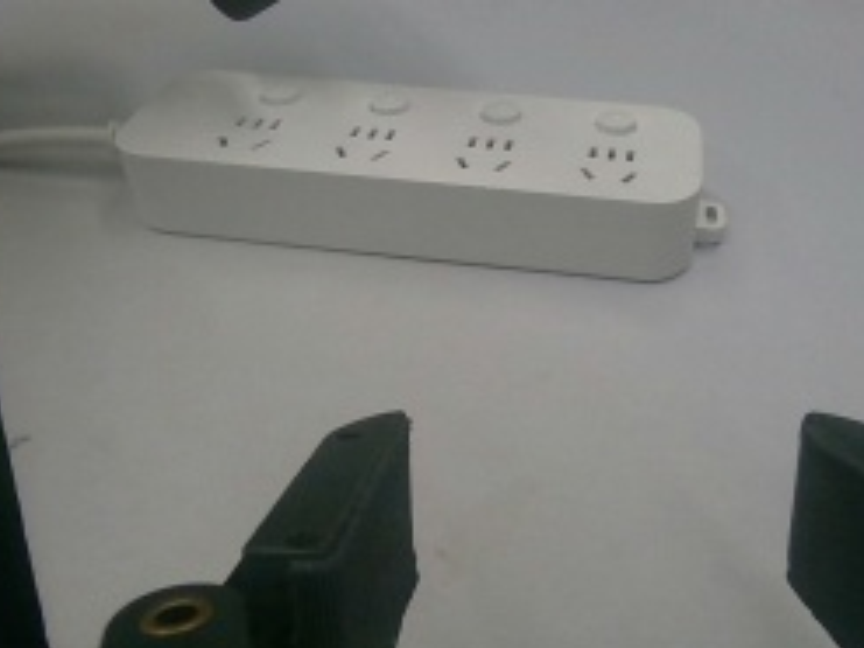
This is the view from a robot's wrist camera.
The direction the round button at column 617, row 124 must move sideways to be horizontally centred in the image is left.
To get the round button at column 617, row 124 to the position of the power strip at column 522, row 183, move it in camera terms 3.4cm left, 2.9cm down and 2.6cm back.
